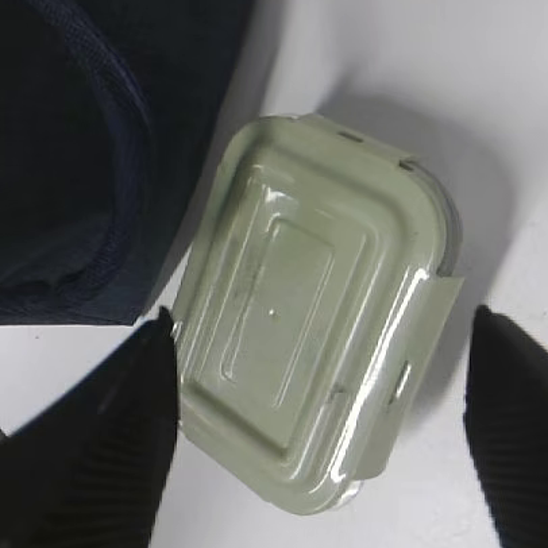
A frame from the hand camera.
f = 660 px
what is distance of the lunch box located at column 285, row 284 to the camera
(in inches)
10.0 in.

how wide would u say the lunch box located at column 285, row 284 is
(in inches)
4.2 in.

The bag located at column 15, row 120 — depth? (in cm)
22.4 cm.

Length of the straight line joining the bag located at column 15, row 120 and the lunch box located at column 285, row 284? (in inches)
4.3 in.

